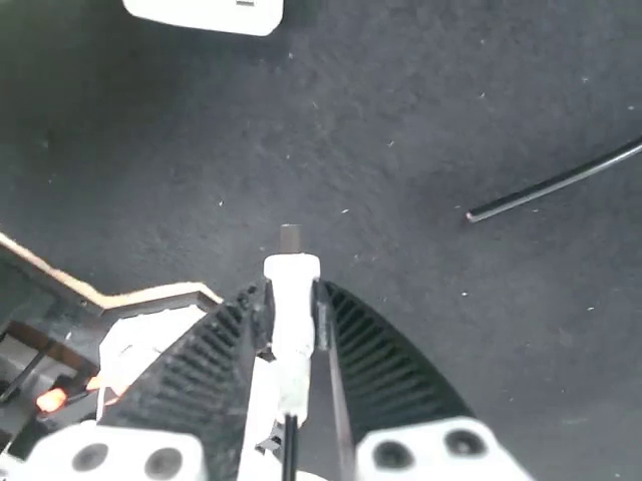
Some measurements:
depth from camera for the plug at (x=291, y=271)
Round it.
13 cm
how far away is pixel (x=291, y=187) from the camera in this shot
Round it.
19 cm
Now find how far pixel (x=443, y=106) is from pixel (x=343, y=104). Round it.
4 cm
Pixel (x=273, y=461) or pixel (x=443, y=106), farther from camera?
pixel (x=273, y=461)
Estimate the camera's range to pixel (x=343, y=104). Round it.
17 cm
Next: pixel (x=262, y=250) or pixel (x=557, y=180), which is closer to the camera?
pixel (x=557, y=180)
